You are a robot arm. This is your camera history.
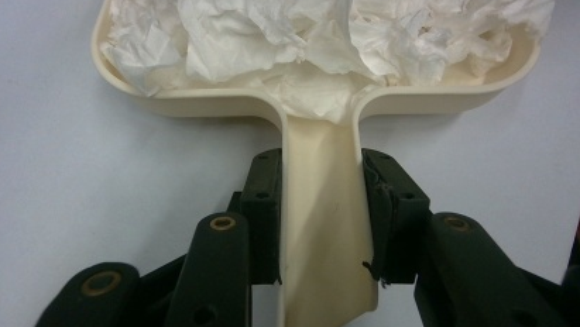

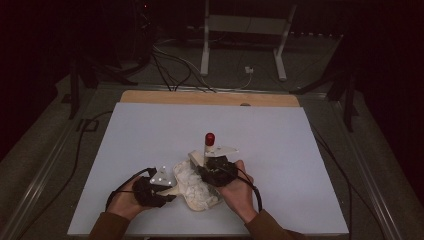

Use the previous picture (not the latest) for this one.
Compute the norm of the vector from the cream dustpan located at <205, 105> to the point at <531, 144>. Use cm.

14.3 centimetres

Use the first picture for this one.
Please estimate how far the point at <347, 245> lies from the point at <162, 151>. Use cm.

9.1 centimetres

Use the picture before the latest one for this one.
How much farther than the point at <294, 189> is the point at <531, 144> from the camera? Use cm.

4.0 centimetres

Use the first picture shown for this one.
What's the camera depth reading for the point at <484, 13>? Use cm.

10.4 centimetres

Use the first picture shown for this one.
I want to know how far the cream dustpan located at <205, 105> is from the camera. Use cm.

10.1 centimetres

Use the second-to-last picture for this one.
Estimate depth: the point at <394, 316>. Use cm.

11.5 centimetres

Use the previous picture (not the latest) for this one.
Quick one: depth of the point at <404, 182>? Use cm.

7.7 centimetres

